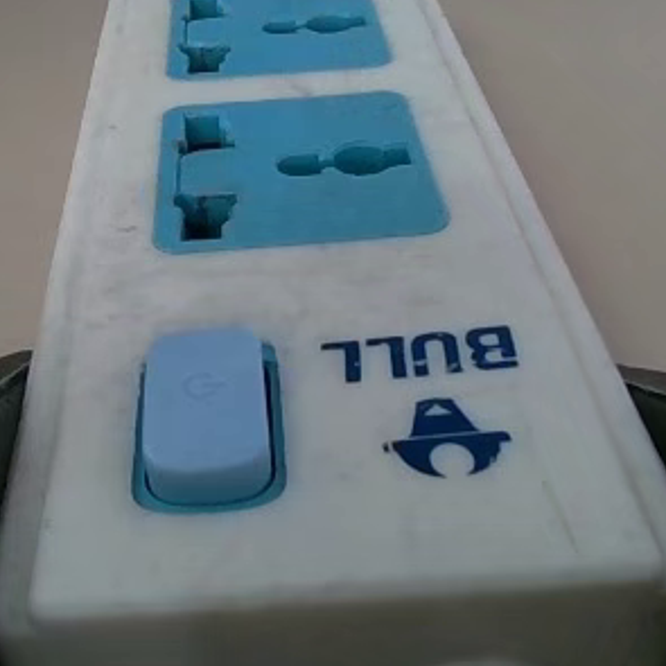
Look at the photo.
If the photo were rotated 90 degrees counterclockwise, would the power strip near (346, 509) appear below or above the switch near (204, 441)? Above
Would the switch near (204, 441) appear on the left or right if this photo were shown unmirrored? Left
